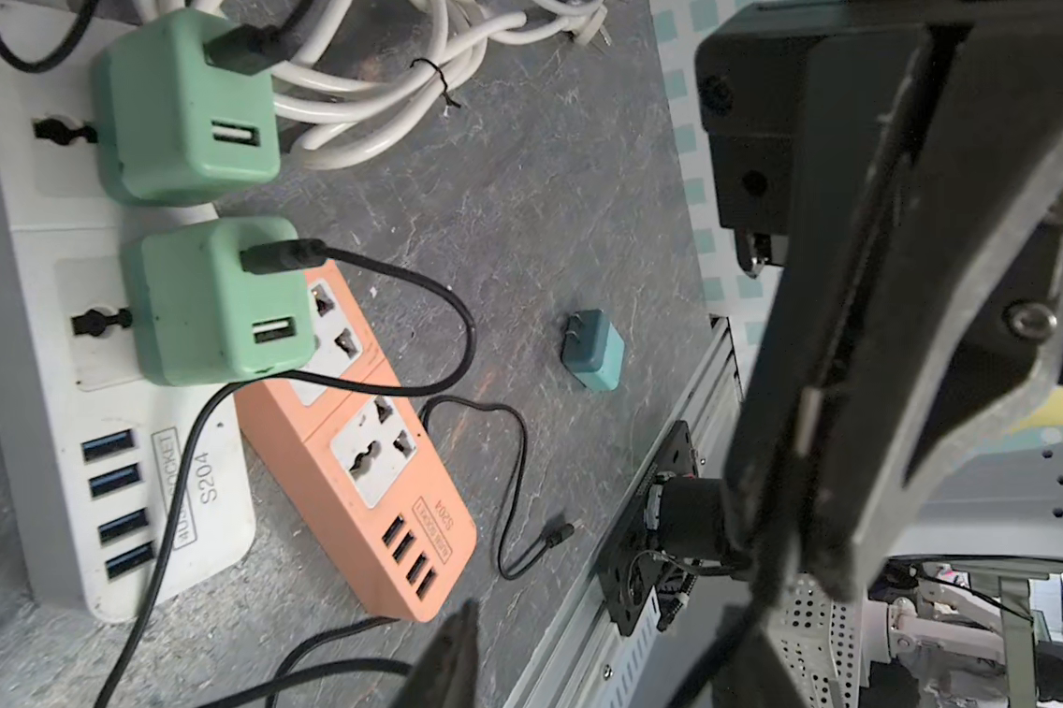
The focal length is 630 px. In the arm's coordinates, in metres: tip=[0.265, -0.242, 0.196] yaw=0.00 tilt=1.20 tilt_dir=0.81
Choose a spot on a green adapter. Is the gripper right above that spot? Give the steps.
Green adapter: pixel (187, 126)
Where the gripper would land: (97, 590)
Offset right in the picture ≈ -0.021 m (measured parallel to the ground, though from here the point appears right of the landing spot)
Offset up in the picture ≈ 0.105 m
Picture right, in the arm's axes = (cos(yaw), sin(yaw)) = (cos(0.00), sin(0.00)) = (1.000, 0.000)
Picture up, in the arm's axes = (-sin(yaw), cos(yaw)) = (0.000, 1.000)
Move = offset right × picture right + offset up × picture up = -0.021 × (1.000, 0.000) + 0.105 × (0.000, 1.000) = (-0.021, 0.105) m
Goal = tip + move = (0.265, -0.242) + (-0.021, 0.105) = (0.244, -0.137) m
Length of the move = √((-0.021)² + 0.105²) = 0.107 m
Lined up (within 0.02 m)? 0.107 ≥ 0.02, so no
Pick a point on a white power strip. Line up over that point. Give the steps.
White power strip: pixel (94, 430)
Where the gripper would land: (97, 590)
Offset right in the picture ≈ -0.009 m
Offset up in the picture ≈ 0.039 m
Picture right, in the arm's axes = (cos(yaw), sin(yaw)) = (cos(0.00), sin(0.00)) = (1.000, 0.000)
Picture up, in the arm's axes = (-sin(yaw), cos(yaw)) = (0.000, 1.000)
Move = offset right × picture right + offset up × picture up = -0.009 × (1.000, 0.000) + 0.039 × (0.000, 1.000) = (-0.009, 0.039) m
Goal = tip + move = (0.265, -0.242) + (-0.009, 0.039) = (0.256, -0.203) m
Length of the move = √((-0.009)² + 0.039²) = 0.040 m
Lined up before moving (within 0.02 m)? 0.040 ≥ 0.02, so no
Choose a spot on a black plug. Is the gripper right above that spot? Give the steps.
Black plug: pixel (275, 255)
Where the gripper would land: (97, 590)
Offset right in the picture ≈ 0.000 m
Offset up in the picture ≈ 0.079 m
Picture right, in the arm's axes = (cos(yaw), sin(yaw)) = (cos(0.00), sin(0.00)) = (1.000, 0.000)
Picture up, in the arm's axes = (-sin(yaw), cos(yaw)) = (0.000, 1.000)
Move = offset right × picture right + offset up × picture up = 0.000 × (1.000, 0.000) + 0.079 × (0.000, 1.000) = (0.000, 0.079) m
Goal = tip + move = (0.265, -0.242) + (0.000, 0.079) = (0.265, -0.163) m
Length of the move = √(0.000² + 0.079²) = 0.079 m
Lined up (within 0.02 m)? 0.079 ≥ 0.02, so no
